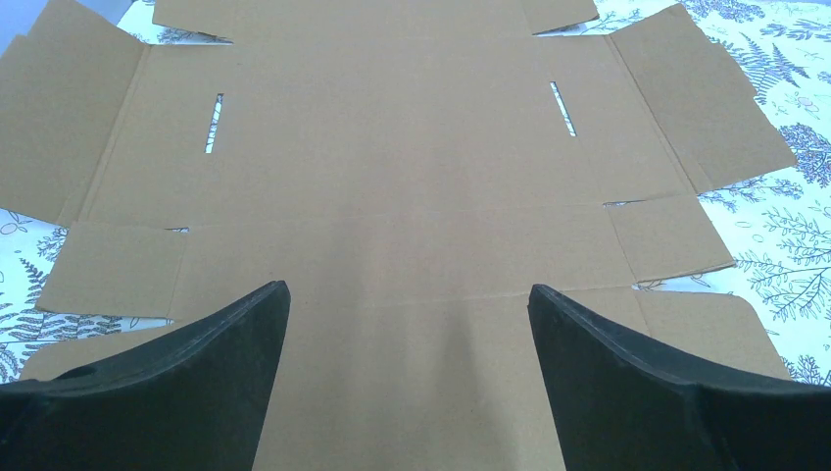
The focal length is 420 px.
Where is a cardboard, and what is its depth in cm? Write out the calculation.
Position in the image: (396, 186)
Edge pixels: (70, 235), (716, 235)
Size in pixels = 716 - 70 = 646 px
Actual size: about 39.0 cm
Depth = focal length * actual size / size in pixels = 420 * 39.0 / 646 = 25.4 cm
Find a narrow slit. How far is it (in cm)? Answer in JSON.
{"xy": [555, 88], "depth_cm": 33.2}
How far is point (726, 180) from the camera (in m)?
0.28
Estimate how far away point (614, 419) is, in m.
0.09
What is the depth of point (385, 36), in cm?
35.9
